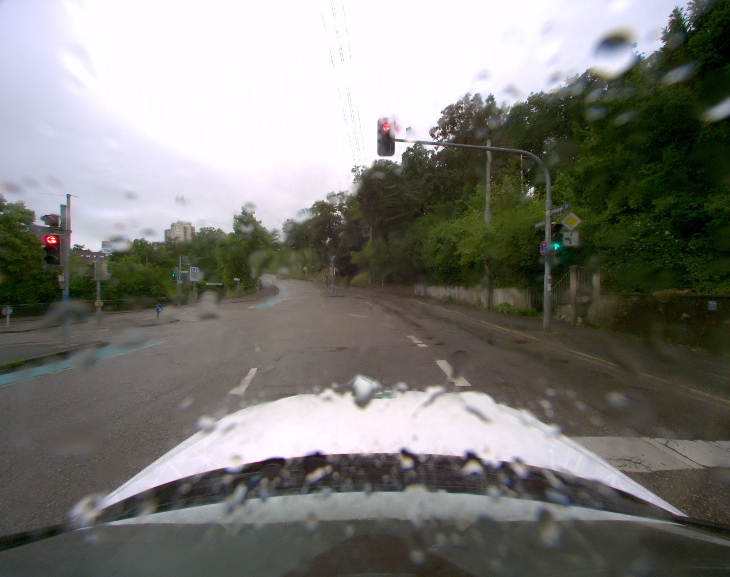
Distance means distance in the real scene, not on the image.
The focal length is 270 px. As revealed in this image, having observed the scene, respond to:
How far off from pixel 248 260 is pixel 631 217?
35.0 m

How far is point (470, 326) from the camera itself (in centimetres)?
1006

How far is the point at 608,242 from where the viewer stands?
26.5 feet

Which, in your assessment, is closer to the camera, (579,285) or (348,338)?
(348,338)

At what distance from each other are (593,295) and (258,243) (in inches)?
1434

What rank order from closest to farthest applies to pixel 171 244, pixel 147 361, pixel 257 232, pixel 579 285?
pixel 147 361, pixel 579 285, pixel 257 232, pixel 171 244

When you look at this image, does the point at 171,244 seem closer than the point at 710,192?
No

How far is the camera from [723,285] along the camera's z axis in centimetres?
567

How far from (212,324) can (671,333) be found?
1510cm

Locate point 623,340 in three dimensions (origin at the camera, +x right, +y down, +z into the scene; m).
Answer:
(6.36, 1.32, 6.87)

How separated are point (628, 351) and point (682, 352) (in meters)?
1.01

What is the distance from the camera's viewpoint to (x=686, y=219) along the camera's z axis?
255 inches

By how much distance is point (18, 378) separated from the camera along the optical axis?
520 centimetres

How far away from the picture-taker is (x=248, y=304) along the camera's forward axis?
890 inches

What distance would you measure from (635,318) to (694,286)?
147 cm

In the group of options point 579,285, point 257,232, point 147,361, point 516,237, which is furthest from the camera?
point 257,232

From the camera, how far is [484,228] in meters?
13.5

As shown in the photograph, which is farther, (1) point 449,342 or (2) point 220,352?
(1) point 449,342

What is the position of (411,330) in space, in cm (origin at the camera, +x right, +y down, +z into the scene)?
(144, 148, 943)

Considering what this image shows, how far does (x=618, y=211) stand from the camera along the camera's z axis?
25.0 ft

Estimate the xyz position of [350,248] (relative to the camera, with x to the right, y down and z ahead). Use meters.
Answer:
(-3.63, -7.10, 50.80)

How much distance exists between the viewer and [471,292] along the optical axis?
1787 centimetres

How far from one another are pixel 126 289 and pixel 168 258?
5759cm
